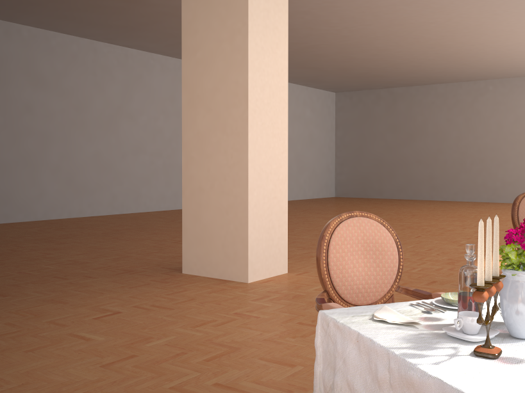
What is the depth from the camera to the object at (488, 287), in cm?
131.2
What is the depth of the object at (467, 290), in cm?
155.0
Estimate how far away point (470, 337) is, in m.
1.448
